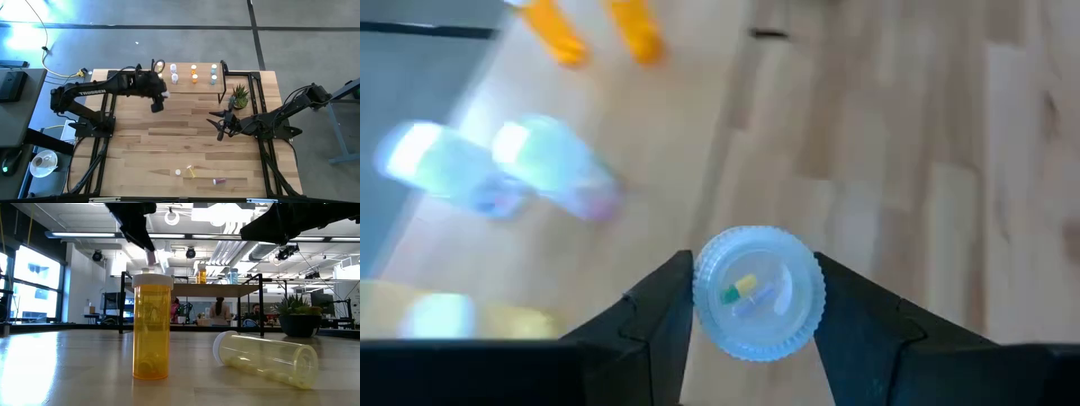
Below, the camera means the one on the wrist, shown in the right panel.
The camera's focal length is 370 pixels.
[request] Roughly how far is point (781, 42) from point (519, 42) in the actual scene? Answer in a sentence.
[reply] The segment joining point (781, 42) and point (519, 42) has a length of 27.1 cm.
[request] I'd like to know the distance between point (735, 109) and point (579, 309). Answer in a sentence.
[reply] distance from point (735, 109) to point (579, 309) is roughly 27.5 cm
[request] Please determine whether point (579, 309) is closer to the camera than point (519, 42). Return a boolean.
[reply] True
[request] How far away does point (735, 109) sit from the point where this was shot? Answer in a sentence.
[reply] The camera sees point (735, 109) at a depth of 39.8 cm.
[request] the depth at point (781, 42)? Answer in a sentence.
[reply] Measured from the camera, point (781, 42) is 41.8 cm away.
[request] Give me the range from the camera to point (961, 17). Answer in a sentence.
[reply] By my estimate, point (961, 17) is 38.6 cm from the camera.
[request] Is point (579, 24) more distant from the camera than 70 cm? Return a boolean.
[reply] False
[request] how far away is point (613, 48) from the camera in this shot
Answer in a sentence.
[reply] Point (613, 48) lies at roughly 25.8 cm from the camera.
